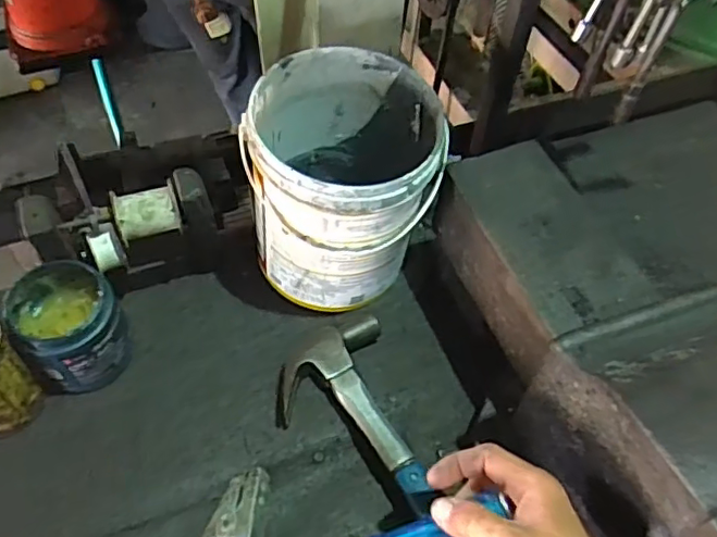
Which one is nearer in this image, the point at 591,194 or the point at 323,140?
the point at 323,140

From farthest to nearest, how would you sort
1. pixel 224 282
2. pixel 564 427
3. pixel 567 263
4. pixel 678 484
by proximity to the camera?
pixel 224 282
pixel 567 263
pixel 564 427
pixel 678 484

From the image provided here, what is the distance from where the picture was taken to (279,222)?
0.587 meters

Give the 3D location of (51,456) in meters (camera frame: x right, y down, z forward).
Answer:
(-0.279, 0.171, 0.568)

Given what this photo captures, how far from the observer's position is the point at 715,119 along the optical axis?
0.884 m

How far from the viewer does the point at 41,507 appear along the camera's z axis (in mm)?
543

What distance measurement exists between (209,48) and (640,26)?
1.288m

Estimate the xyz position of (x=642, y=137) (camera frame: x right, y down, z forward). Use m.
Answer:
(0.380, -0.176, 0.870)

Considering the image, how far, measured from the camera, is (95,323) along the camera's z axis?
55.5 centimetres

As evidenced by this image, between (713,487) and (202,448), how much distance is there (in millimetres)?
416

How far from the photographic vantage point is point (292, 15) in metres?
1.016

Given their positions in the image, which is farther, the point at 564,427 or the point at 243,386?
the point at 243,386

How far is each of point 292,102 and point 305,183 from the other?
0.520 ft

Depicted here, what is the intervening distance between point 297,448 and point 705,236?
52.8 cm

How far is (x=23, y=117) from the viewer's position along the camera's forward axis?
2.169 metres

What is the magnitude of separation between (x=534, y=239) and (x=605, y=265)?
0.059 m

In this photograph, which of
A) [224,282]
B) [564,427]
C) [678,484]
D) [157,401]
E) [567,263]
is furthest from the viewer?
[224,282]

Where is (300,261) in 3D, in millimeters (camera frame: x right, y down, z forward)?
(-56, -7, 610)

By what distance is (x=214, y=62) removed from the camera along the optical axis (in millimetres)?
1678

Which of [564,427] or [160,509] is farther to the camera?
[160,509]

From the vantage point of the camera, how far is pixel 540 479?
416 mm

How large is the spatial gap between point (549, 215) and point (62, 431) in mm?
485

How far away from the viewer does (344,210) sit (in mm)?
527
